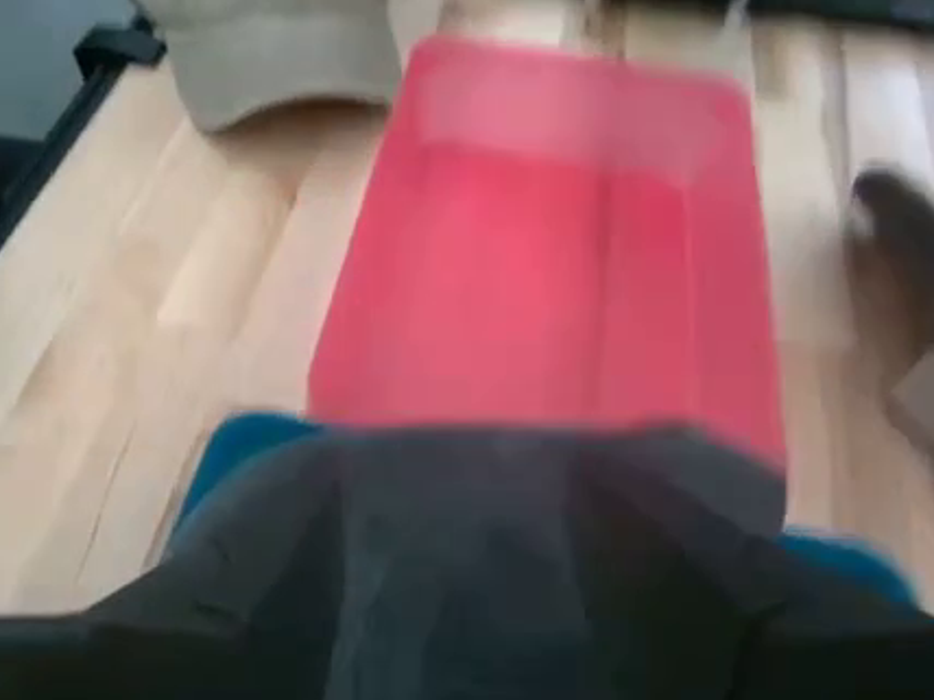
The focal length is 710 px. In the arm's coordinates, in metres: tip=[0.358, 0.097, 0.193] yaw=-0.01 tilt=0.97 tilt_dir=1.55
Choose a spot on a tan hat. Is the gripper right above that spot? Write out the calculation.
Tan hat: pixel (273, 22)
Going straight down, the gripper lands at: (412, 698)
Error right in the image ≈ -0.085 m
Error up in the image ≈ 0.374 m
Image right, in the arm's axes = (cos(yaw), sin(yaw)) = (cos(-0.01), sin(-0.01)) = (1.000, -0.010)
Image up, in the arm's axes = (-sin(yaw), cos(yaw)) = (0.010, 1.000)
Move = error right × image right + error up × image up = -0.085 × (1.000, -0.010) + 0.374 × (0.010, 1.000) = (-0.081, 0.375) m
Goal = tip + move = (0.358, 0.097) + (-0.081, 0.375) = (0.277, 0.472) m
Length of the move = √((-0.081)² + 0.375²) = 0.384 m
Lined up (within 0.02 m)? 0.384 ≥ 0.02, so no
